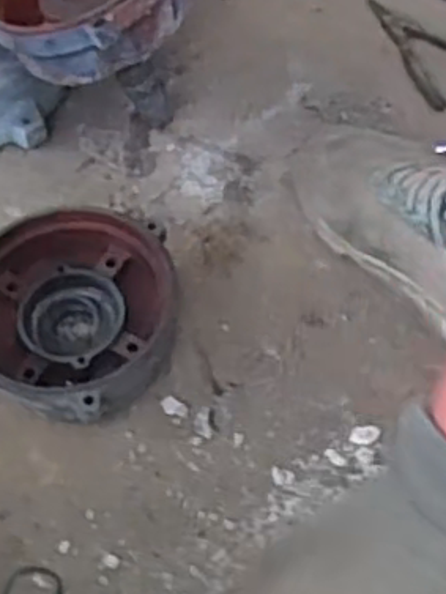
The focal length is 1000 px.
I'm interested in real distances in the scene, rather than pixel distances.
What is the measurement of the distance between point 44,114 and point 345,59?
0.28 metres

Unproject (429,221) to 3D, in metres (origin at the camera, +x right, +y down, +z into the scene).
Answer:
(0.141, -0.052, 0.686)

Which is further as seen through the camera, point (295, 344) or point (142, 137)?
point (142, 137)

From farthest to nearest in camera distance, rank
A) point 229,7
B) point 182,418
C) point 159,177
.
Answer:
point 229,7 > point 159,177 > point 182,418

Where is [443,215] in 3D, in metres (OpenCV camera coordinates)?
(0.148, -0.056, 0.676)

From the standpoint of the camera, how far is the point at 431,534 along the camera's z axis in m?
0.28

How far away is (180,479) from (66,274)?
17.7cm

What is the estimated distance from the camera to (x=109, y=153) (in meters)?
0.85

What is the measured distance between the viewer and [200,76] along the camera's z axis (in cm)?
89.4

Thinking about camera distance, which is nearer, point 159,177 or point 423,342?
point 423,342

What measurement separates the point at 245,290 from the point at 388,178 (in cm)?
14.1

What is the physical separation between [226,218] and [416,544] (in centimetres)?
55.0

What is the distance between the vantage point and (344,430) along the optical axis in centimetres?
71.9

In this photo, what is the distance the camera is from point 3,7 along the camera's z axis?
769 mm

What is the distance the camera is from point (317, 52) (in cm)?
90.6

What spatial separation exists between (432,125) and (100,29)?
0.33 metres

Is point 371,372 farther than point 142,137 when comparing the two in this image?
No

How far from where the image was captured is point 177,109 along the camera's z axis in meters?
0.87

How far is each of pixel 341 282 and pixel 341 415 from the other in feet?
0.37

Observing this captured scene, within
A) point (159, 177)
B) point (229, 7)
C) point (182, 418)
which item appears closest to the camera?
point (182, 418)

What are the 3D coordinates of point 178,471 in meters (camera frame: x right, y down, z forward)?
(-0.031, 0.122, 0.704)

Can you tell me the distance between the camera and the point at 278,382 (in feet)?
2.43

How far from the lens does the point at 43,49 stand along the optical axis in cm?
71.6
